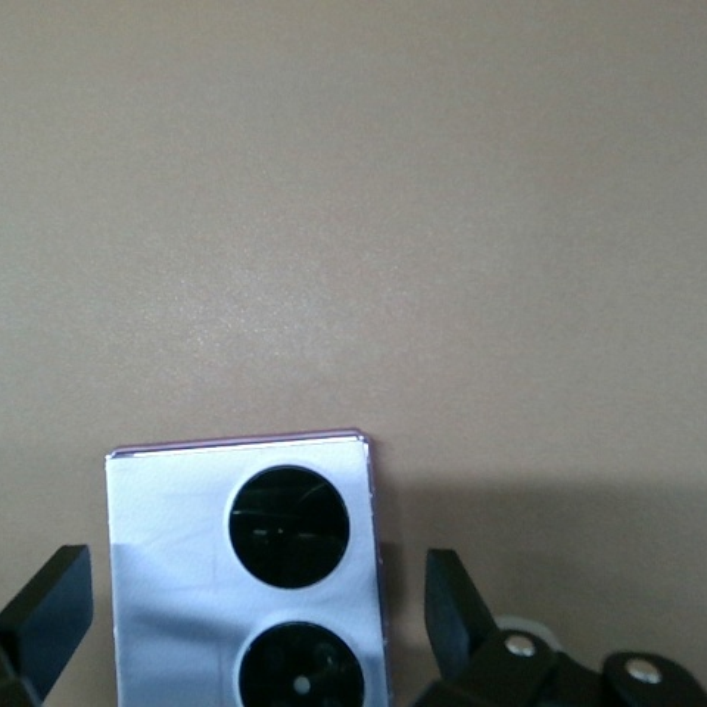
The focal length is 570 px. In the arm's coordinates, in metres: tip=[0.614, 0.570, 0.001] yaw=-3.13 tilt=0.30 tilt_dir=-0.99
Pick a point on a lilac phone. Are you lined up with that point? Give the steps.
Lilac phone: pixel (246, 576)
Going straight down, the gripper lands at: (263, 563)
Error right in the image ≈ 0.000 m
Error up in the image ≈ 0.001 m
Image right, in the arm's axes = (cos(yaw), sin(yaw)) = (cos(-3.13), sin(-3.13)) = (-1.000, -0.012)
Image up, in the arm's axes = (-sin(yaw), cos(yaw)) = (0.012, -1.000)
Move = error right × image right + error up × image up = 0.000 × (-1.000, -0.012) + 0.001 × (0.012, -1.000) = (0.000, -0.001) m
Goal = tip + move = (0.614, 0.570) + (0.000, -0.001) = (0.614, 0.569) m
Distance to move = √(0.000² + (-0.001)²) = 0.001 m
Lined up (within 0.02 m)? 0.001 < 0.02, so yes
